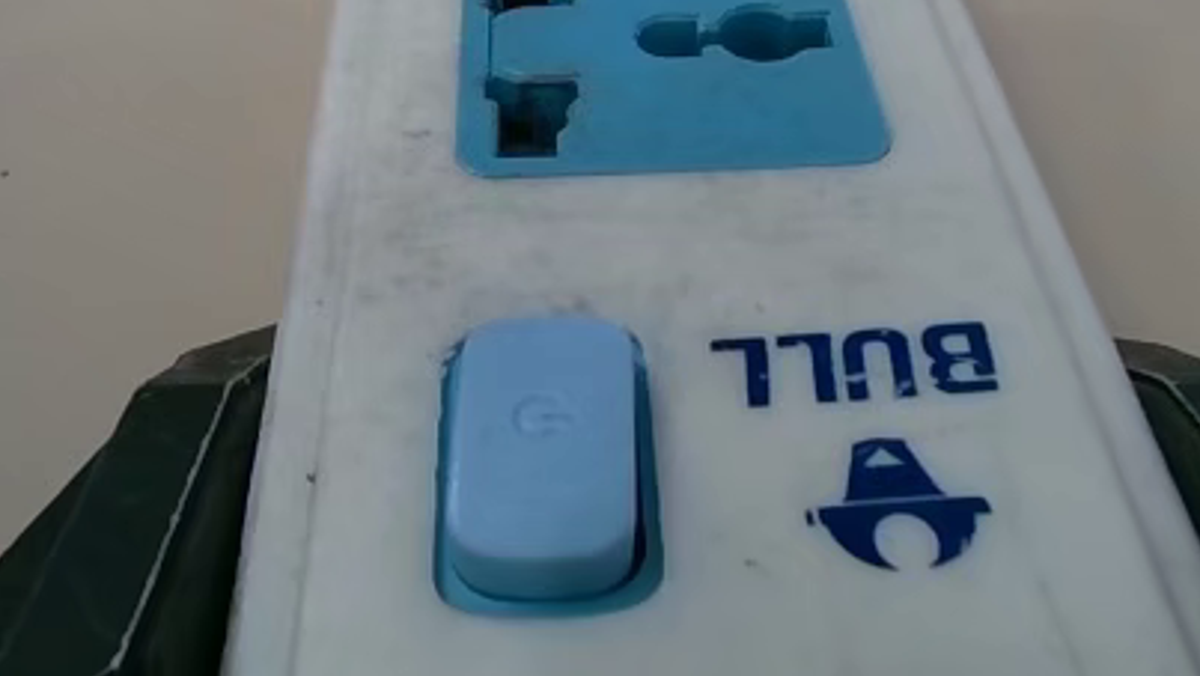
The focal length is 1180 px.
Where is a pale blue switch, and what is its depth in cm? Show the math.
Pixel: (543, 388)
Endpoints: (540, 320), (540, 600)
Size in pixels = 600 − 320 = 280 px
Actual size ≈ 1.6 cm
Depth = focal length × actual size ÷ size in pixels = 1180 × 1.6 ÷ 280 = 6.7 cm
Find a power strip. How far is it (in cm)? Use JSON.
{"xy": [716, 513], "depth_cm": 6.6}
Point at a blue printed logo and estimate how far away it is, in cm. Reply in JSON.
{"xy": [885, 483], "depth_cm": 6.7}
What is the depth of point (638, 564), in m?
0.064
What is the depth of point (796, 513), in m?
0.066
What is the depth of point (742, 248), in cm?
7.9
